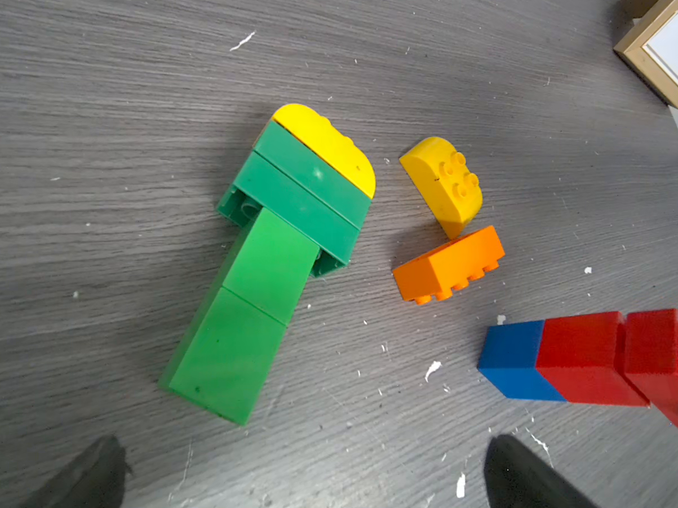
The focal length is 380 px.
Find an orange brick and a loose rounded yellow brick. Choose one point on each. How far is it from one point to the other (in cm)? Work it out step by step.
Orange brick: at (447, 266), depth ≈ 20.4 cm
Loose rounded yellow brick: at (444, 185), depth ≈ 24.0 cm
Offset across the image ≈ 4.8 cm
Depth offset = 24.0 - 20.4 = 3.6 cm
Straight-line distance = √(offset across the image² + depth offset²) = √(4.8² + 3.6²) = 6.0 cm
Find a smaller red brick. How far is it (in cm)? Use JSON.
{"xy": [585, 356], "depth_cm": 19.1}
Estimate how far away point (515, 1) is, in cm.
40.5
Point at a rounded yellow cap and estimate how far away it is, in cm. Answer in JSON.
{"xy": [324, 150], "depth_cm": 18.4}
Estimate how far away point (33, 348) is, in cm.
13.9
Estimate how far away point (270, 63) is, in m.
0.227
